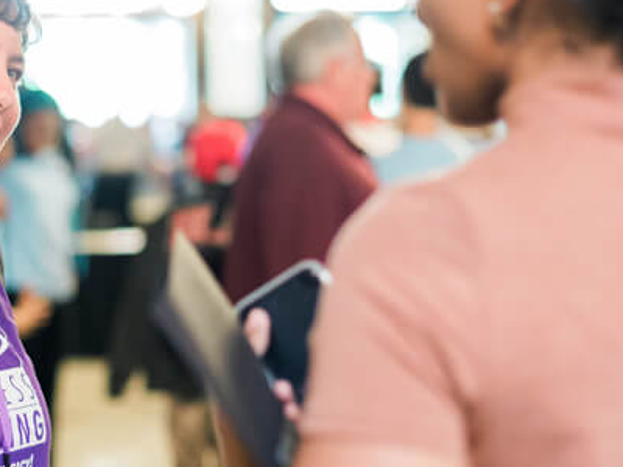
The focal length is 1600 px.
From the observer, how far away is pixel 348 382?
98cm

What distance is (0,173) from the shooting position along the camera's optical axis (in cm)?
676

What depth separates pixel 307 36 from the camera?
14.5 feet

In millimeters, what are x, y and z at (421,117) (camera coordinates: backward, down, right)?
(-7789, -561, 529)

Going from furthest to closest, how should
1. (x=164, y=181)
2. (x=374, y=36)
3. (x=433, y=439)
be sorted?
(x=374, y=36)
(x=164, y=181)
(x=433, y=439)

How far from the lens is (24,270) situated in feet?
21.4

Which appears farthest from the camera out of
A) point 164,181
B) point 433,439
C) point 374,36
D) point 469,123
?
point 374,36

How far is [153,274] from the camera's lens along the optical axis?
601cm

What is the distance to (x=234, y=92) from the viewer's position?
19.0 meters

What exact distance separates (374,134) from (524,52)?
27.4 feet

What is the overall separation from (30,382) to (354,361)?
3.19 feet

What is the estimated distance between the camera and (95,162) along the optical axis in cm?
1385

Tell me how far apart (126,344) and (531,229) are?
515 centimetres

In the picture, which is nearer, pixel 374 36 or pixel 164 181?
pixel 164 181

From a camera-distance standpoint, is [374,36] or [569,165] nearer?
[569,165]

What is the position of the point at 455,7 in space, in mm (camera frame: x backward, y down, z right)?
(-1101, -155, 98)

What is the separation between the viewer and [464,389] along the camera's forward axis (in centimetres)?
98

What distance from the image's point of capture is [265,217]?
445 cm

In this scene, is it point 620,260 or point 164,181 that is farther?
point 164,181

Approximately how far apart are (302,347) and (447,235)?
394mm

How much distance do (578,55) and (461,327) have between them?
8.9 inches

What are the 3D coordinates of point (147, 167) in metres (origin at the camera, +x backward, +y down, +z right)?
(-14.21, -0.59, -1.47)

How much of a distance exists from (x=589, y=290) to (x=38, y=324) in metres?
5.27
